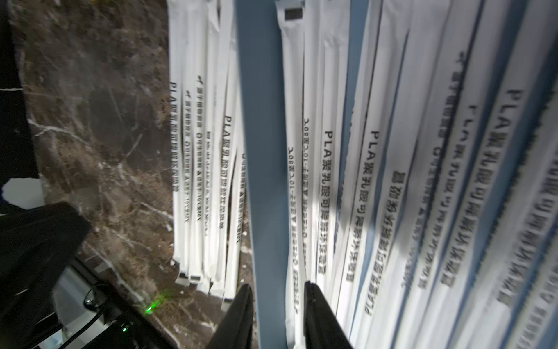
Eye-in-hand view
* **up-down alignment to the storage box at 263,150, tool frame:** 2 inches up
* **the storage box at 263,150 depth (from camera):** 4 inches
